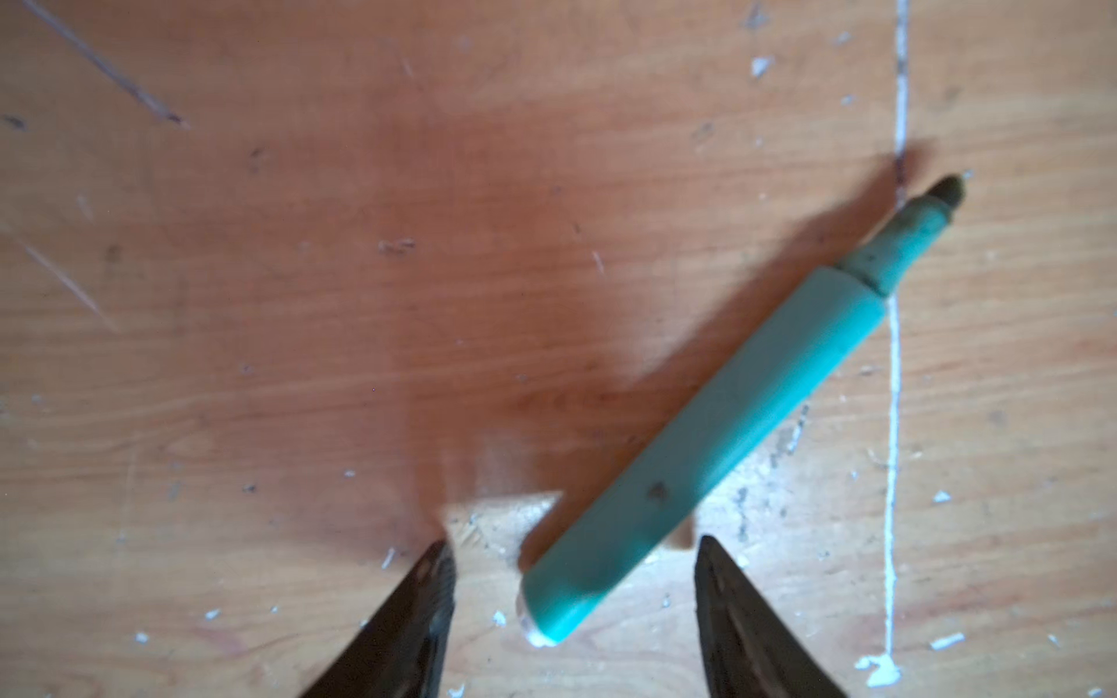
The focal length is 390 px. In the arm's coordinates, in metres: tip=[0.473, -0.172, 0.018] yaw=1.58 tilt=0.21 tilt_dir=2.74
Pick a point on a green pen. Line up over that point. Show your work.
Green pen: pixel (713, 423)
Where the gripper would land: (564, 562)
Error right in the picture ≈ 0.030 m
Error up in the picture ≈ 0.037 m
Picture right, in the arm's axes = (cos(yaw), sin(yaw)) = (cos(1.58), sin(1.58)) = (-0.009, 1.000)
Picture up, in the arm's axes = (-sin(yaw), cos(yaw)) = (-1.000, -0.009)
Move = error right * picture right + error up * picture up = 0.030 * (-0.009, 1.000) + 0.037 * (-1.000, -0.009) = (-0.037, 0.030) m
Goal = tip + move = (0.473, -0.172) + (-0.037, 0.030) = (0.436, -0.142) m
Length of the move = sqrt((-0.037)^2 + 0.030^2) = 0.048 m
Already lined up (within 0.02 m)? 0.048 >= 0.02, so no
